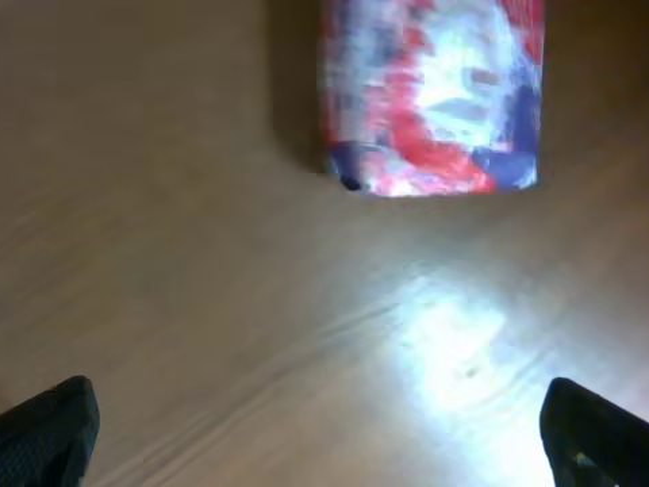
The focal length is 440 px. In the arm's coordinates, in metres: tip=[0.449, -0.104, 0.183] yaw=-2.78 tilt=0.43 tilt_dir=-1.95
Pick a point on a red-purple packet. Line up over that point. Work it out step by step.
Red-purple packet: pixel (431, 95)
Spot straight below the gripper: (223, 263)
Error right in the image ~ 0.106 m
Error up in the image ~ 0.098 m
Image right, in the arm's axes = (cos(yaw), sin(yaw)) = (cos(-2.78), sin(-2.78)) = (-0.935, -0.354)
Image up, in the arm's axes = (-sin(yaw), cos(yaw)) = (0.354, -0.935)
Move = error right * image right + error up * image up = 0.106 * (-0.935, -0.354) + 0.098 * (0.354, -0.935) = (-0.064, -0.129) m
New position = tip + move = (0.449, -0.104) + (-0.064, -0.129) = (0.385, -0.233) m
Distance to move = sqrt((-0.064)**2 + (-0.129)**2) = 0.144 m
Lined up before moving (within 0.02 m)? 0.144 >= 0.02, so no
